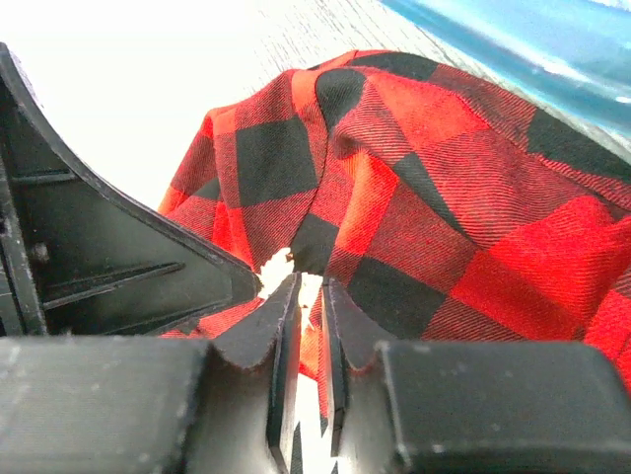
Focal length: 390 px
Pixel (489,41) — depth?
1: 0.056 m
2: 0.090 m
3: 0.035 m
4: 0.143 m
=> 4
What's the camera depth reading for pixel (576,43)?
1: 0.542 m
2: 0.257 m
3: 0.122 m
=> 3
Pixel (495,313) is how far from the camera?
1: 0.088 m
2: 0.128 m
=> 2
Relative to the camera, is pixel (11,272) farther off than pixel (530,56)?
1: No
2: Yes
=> 1
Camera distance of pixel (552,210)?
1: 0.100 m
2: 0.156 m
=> 1
